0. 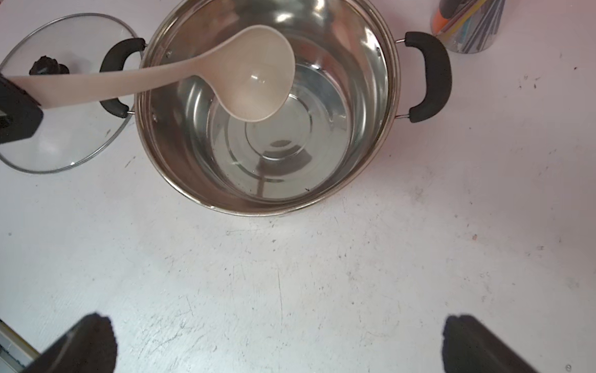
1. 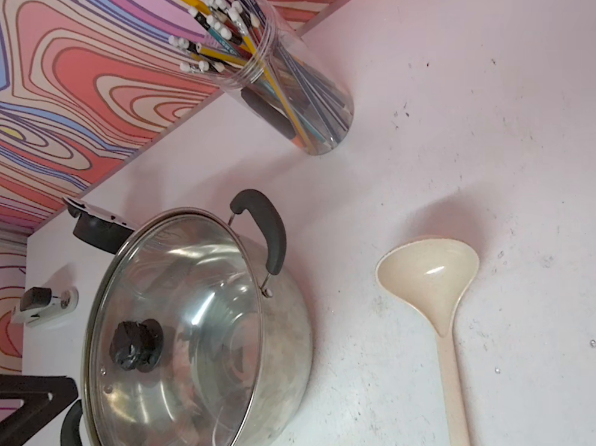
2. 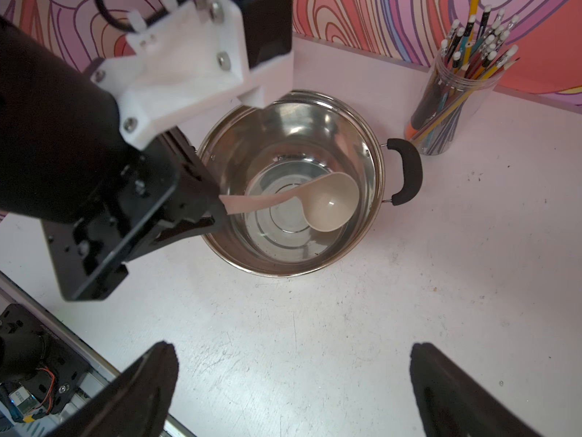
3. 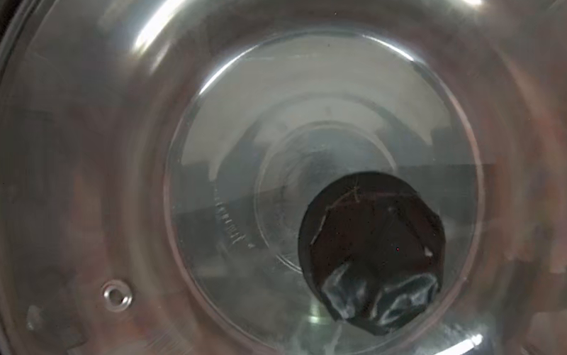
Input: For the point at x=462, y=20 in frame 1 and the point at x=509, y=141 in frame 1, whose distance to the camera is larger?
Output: the point at x=462, y=20 in frame 1
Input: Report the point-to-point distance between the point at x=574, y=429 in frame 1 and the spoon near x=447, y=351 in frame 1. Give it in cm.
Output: My estimate is 11.7 cm.
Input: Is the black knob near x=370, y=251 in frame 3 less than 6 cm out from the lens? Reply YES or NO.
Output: NO
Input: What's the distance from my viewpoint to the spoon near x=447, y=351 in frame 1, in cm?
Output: Roughly 34.9 cm from the viewpoint.
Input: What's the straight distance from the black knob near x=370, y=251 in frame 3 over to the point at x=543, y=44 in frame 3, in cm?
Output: About 14.3 cm, straight-line.
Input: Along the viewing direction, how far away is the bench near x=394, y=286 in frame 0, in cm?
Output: 39.1 cm or so.
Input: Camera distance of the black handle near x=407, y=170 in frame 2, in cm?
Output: 30.1 cm from the camera.
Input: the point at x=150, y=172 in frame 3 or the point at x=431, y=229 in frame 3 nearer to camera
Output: The nearer one is the point at x=431, y=229 in frame 3.
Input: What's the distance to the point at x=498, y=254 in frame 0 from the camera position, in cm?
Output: It's roughly 39.0 cm from the lens.
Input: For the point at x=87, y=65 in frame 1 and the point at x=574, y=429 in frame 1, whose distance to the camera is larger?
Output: Farther: the point at x=87, y=65 in frame 1
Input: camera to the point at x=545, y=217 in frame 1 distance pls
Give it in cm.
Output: It's 33.1 cm away.
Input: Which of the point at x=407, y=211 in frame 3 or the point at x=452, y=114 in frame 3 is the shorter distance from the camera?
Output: the point at x=407, y=211 in frame 3
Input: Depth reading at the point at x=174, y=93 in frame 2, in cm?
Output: It's about 10.5 cm away.
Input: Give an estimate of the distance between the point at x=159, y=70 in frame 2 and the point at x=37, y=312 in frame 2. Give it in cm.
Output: That's roughly 55.9 cm.
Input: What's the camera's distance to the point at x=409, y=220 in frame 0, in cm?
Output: Somewhere near 40.4 cm.
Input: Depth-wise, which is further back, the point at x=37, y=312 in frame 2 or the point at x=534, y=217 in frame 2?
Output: The point at x=37, y=312 in frame 2 lies farther out.
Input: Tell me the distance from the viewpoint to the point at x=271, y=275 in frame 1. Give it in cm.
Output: Roughly 36.7 cm.
